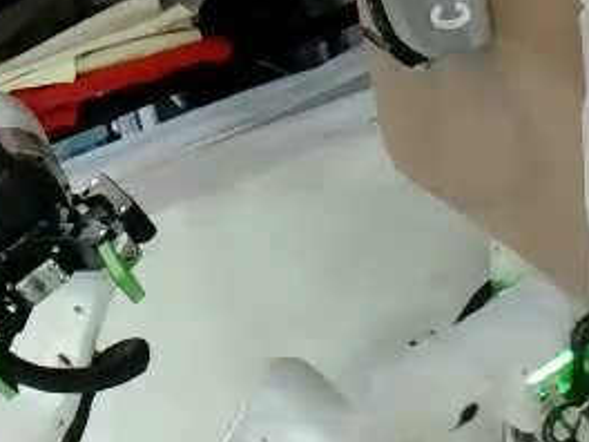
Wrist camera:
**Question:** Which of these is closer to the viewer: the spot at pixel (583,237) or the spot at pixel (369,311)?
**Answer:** The spot at pixel (583,237).

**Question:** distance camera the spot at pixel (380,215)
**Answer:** 2.09 m.

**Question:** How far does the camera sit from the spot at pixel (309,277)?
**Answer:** 2.07 m.

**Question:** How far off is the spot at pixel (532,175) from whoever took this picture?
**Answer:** 0.71 m.

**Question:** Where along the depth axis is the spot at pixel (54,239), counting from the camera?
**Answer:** 0.50 m.

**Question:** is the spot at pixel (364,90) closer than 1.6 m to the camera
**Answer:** No.

